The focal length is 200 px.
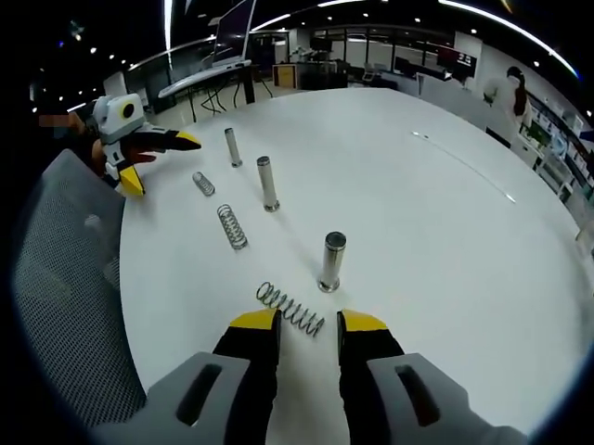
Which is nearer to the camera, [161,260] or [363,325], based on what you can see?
[363,325]

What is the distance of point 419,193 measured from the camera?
0.218 m

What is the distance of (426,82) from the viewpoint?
2.425 ft

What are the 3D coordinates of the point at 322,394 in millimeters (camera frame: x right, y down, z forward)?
(12, 110, 93)

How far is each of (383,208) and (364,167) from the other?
8.1 cm

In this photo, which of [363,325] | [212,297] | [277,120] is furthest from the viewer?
[277,120]

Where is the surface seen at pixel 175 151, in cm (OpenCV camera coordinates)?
(-27.8, -16.2, 33.6)

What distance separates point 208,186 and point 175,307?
0.498 ft

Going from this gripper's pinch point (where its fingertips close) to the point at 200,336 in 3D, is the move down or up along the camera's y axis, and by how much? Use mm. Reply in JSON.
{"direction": "down", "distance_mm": 22}

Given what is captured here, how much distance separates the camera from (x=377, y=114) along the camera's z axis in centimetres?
43.2

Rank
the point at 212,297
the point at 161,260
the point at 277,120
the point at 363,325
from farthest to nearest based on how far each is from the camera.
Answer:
the point at 277,120, the point at 161,260, the point at 212,297, the point at 363,325

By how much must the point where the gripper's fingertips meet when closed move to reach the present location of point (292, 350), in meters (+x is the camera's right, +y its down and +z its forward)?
(-0.012, 0.023, -0.010)

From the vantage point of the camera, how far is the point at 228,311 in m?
0.134

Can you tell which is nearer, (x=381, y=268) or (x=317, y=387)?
(x=317, y=387)

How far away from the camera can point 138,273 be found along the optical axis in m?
0.152

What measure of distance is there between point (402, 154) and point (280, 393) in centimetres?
35.1

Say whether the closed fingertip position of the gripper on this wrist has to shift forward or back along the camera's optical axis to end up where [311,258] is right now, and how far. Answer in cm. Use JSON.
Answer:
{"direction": "forward", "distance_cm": 3.9}

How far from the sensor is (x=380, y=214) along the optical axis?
195 mm

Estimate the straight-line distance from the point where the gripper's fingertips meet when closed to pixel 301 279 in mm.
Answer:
34

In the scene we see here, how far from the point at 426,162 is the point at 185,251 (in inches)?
14.34

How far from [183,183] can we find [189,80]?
1.156 ft

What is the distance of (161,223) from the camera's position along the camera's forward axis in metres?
0.197

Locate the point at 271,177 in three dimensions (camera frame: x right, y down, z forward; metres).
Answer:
(-0.030, -0.045, 0.175)

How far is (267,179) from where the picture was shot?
0.569 ft

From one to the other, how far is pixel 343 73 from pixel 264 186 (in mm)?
5309

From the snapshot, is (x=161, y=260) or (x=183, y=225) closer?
(x=161, y=260)

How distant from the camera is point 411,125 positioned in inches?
15.54
